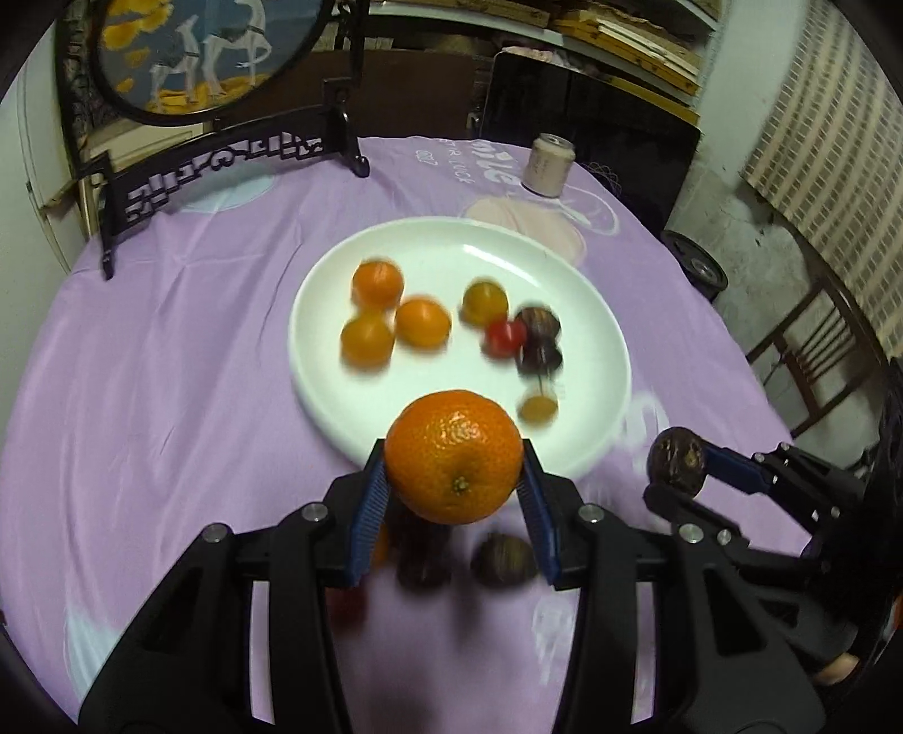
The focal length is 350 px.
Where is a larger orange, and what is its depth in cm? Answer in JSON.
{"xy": [452, 447], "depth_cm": 9.7}
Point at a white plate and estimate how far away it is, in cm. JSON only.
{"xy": [440, 253], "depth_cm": 31.7}
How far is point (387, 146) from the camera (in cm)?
49.7
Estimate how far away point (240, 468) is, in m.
0.18
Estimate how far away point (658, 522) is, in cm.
20.5
